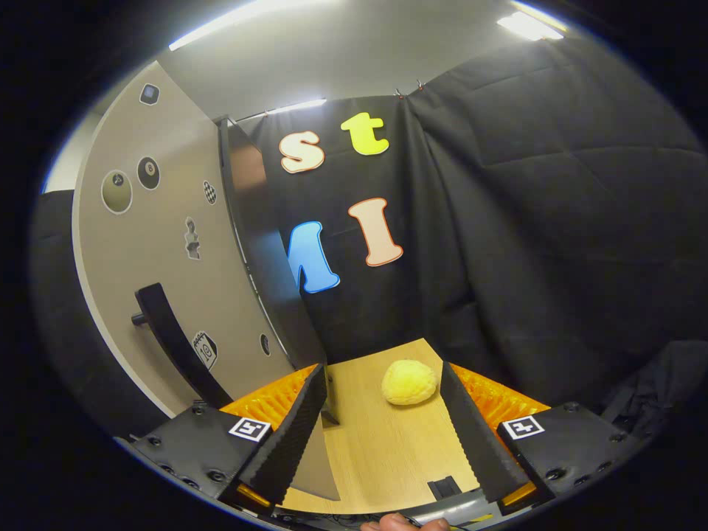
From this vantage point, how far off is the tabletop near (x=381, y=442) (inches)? Roughly 20 inches
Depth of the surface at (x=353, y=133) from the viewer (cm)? Roughly 89 centimetres
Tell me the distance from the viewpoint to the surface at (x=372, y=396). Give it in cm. Roughly 70 centimetres
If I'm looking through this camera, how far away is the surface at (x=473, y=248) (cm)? Roughly 77 centimetres
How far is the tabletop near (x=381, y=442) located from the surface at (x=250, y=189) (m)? Roughly 0.85 metres
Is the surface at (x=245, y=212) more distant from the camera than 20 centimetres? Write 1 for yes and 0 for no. 1
